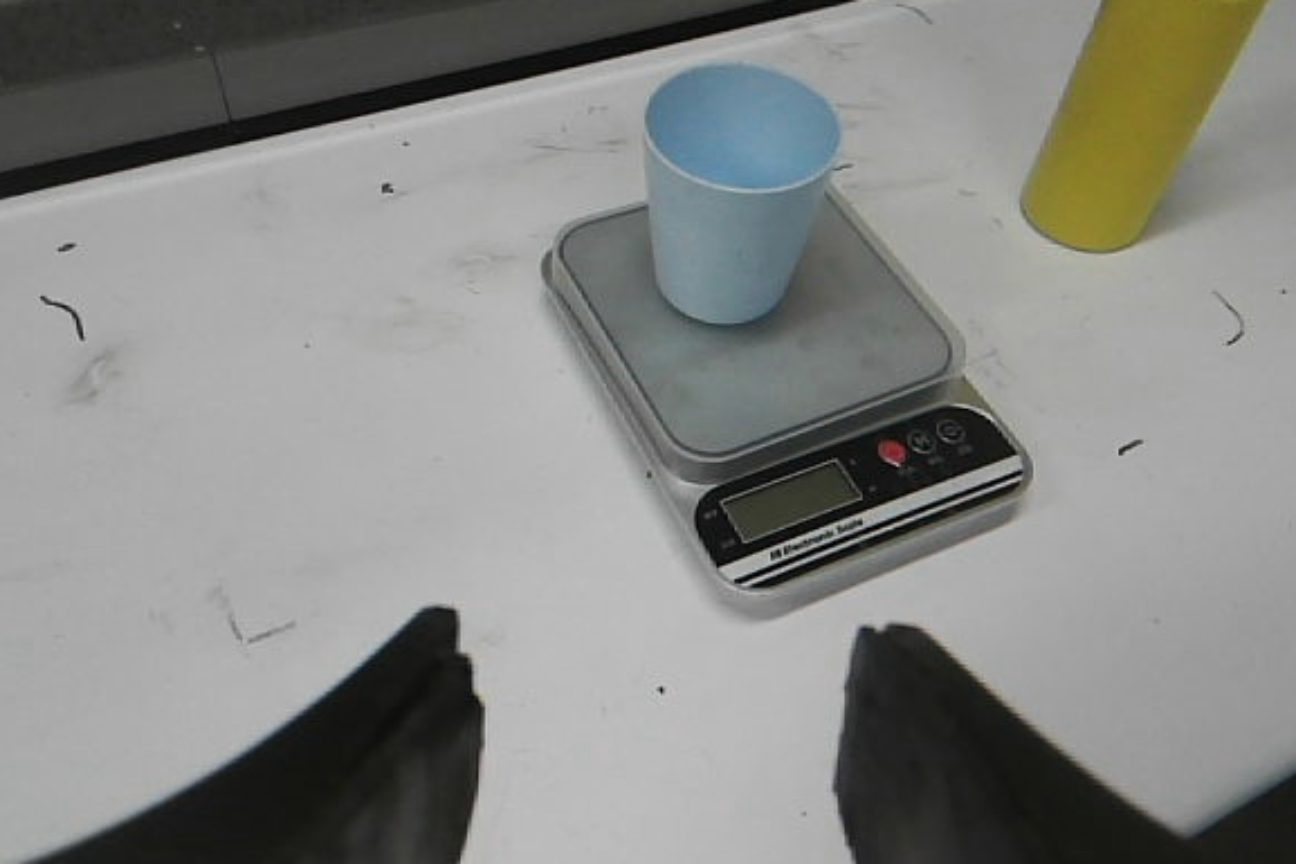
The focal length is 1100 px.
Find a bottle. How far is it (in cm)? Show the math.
Location: (1178, 14)
Endpoints: (1083, 50), (1202, 113)
Apparent span = sqrt((1202 - 1083)^2 + (113 - 50)^2) = 135 px
Real span: about 6.0 cm
Distance = focal length * real span / apparent span = 1100 * 6.0 / 135 = 48.9 cm
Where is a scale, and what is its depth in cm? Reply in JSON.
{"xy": [818, 436], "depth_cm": 44.2}
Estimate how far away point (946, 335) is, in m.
0.470
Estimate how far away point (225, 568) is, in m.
0.417
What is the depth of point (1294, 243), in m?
0.581
